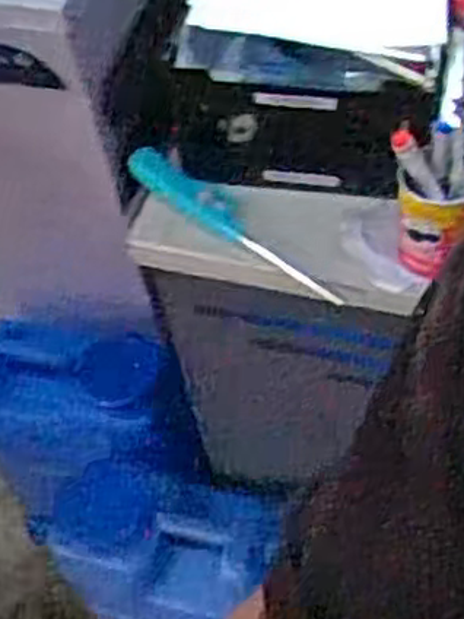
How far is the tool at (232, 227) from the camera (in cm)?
93.8
